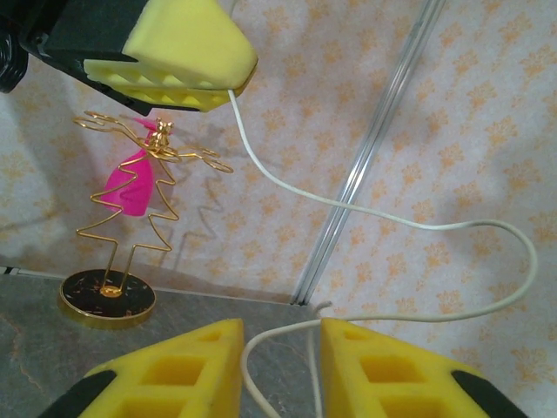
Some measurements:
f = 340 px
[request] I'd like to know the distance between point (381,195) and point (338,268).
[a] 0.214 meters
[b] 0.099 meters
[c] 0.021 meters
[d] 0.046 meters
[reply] [a] 0.214 meters
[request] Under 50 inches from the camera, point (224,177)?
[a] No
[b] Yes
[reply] [b] Yes
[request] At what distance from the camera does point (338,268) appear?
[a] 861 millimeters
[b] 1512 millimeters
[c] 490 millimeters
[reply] [a] 861 millimeters
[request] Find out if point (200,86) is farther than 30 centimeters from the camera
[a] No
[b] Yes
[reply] [a] No
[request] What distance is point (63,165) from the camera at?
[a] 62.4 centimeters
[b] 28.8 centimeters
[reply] [a] 62.4 centimeters
